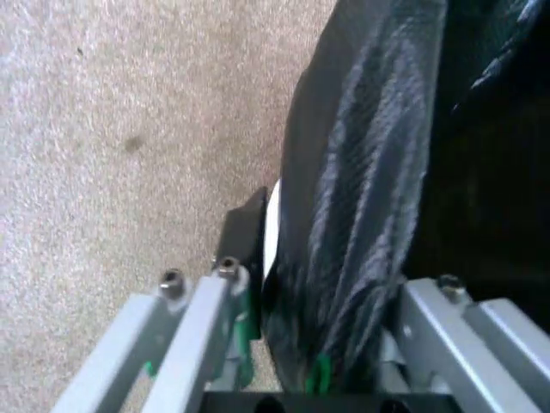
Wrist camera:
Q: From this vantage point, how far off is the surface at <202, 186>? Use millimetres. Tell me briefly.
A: Somewhere near 316 millimeters.
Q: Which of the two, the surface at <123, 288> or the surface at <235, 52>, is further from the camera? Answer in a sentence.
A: It would be the surface at <235, 52>.
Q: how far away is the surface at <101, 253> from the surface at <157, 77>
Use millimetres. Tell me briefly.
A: Around 155 millimeters.
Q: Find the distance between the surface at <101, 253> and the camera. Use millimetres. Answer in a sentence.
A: That's 286 millimeters.
